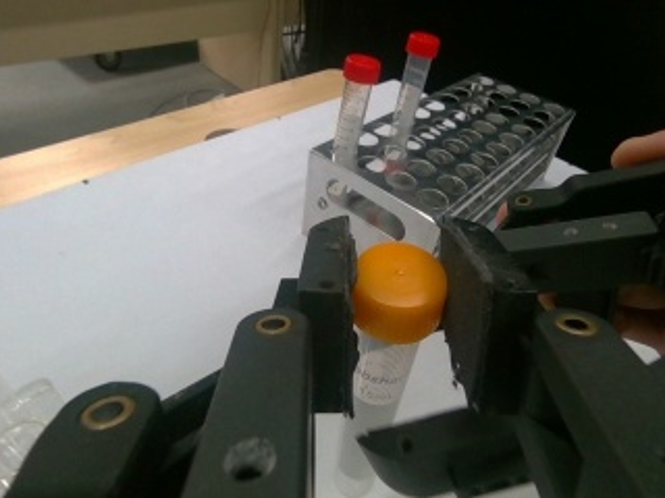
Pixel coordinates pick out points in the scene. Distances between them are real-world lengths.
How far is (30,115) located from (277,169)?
176.6 centimetres

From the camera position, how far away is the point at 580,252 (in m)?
0.126

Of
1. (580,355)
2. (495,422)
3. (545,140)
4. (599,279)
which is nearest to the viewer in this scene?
(580,355)

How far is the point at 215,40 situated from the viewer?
207.0 cm

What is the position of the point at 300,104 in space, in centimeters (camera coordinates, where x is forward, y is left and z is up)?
(55.5, 3.9, 17.7)

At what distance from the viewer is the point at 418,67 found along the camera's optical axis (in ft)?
1.027

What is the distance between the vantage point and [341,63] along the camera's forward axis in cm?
144.8

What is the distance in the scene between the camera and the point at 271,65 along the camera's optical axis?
1819mm

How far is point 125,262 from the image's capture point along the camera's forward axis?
30.5cm

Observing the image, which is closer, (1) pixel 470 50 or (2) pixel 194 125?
(2) pixel 194 125

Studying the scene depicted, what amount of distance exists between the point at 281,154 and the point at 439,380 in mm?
257

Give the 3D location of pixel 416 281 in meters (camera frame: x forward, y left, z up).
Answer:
(0.097, -0.018, -0.007)

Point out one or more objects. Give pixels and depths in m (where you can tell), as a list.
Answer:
- clear tube (381, 386)
- orange cap (402, 291): 0.094 m

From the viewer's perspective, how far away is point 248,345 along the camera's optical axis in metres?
0.067

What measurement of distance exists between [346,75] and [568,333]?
232mm

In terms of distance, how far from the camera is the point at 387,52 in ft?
4.302

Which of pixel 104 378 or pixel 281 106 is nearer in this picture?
pixel 104 378

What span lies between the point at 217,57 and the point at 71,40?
85.7 centimetres
